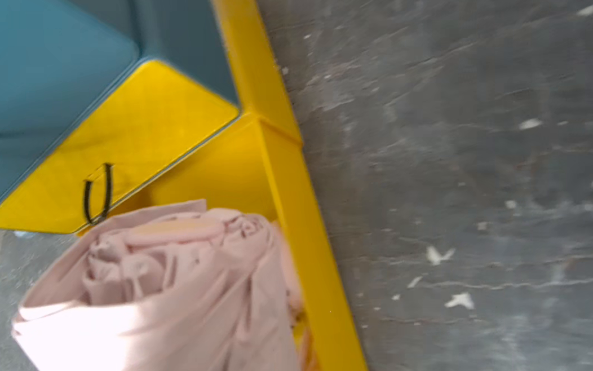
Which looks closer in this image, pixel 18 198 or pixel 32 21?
pixel 32 21

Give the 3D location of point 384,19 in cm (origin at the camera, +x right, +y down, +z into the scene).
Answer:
(5.2, -10.0, 27.3)

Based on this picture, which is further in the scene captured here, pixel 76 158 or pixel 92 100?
pixel 76 158

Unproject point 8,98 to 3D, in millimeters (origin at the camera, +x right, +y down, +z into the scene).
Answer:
(-123, -36, 141)

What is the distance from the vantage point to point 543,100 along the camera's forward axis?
8.97 inches

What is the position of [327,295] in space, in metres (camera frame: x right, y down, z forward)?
(0.015, 0.059, 0.225)

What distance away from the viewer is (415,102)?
25.5cm

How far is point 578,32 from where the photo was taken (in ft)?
0.745

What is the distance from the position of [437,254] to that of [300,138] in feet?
0.351

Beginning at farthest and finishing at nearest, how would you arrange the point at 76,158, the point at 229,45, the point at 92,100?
the point at 229,45
the point at 76,158
the point at 92,100

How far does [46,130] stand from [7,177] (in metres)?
0.049

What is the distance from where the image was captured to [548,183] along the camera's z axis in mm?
220

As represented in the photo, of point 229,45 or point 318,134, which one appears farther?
point 318,134

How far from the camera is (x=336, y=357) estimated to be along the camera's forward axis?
206 millimetres

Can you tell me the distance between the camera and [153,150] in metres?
0.216

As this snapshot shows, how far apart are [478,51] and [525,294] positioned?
12.3 centimetres

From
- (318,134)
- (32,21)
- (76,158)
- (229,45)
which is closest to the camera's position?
(32,21)

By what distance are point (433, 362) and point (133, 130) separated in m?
0.201

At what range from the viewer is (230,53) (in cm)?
23.0

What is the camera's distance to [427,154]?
246mm

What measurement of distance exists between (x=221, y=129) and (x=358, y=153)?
0.308 feet

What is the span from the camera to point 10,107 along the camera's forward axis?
14.5 cm

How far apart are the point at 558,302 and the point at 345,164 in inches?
4.86
